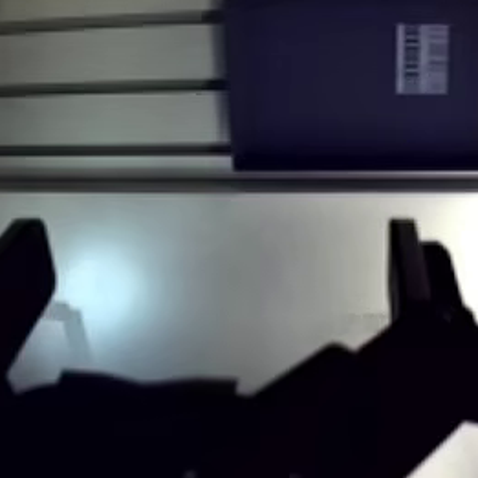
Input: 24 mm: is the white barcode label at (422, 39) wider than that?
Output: yes
